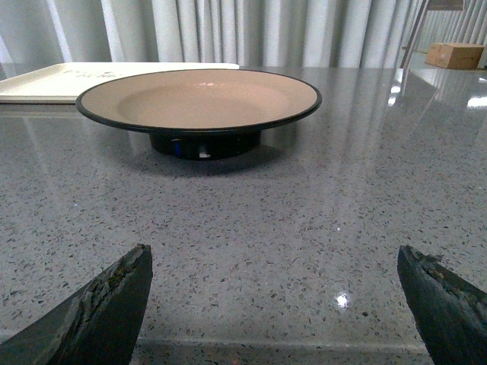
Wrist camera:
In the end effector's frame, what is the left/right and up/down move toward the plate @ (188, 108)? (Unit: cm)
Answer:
7.1 to the left, then 2.5 down
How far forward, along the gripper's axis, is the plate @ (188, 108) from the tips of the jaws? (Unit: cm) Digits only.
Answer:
26.3
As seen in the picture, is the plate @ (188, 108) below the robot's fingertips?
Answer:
no
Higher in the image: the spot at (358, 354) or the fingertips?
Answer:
the fingertips
